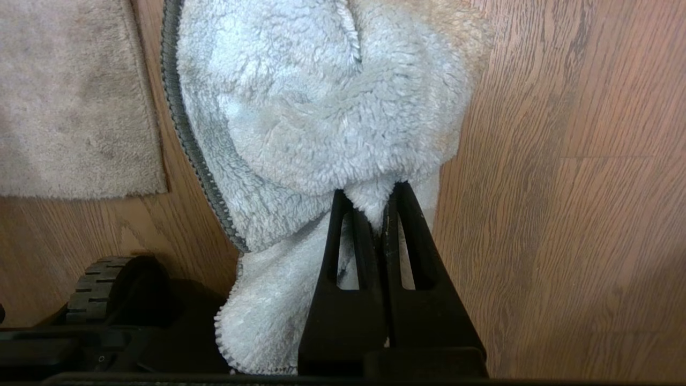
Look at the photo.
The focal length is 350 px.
**I'm checking: the spot at pixel (597, 273) further than 41 in from the camera? Return JSON.**
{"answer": false}

**How far into the scene is the spot at pixel (489, 160), counting from the camera, in inches? Round it. Return JSON.**
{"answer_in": 17}

**How far away from the viewer does the spot at pixel (519, 148) sit, in inches? Round it. Return JSON.**
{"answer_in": 17}

**Which one is deeper in the image, the spot at pixel (497, 26) or the spot at pixel (211, 219)? Return JSON.**
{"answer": "spot at pixel (211, 219)"}

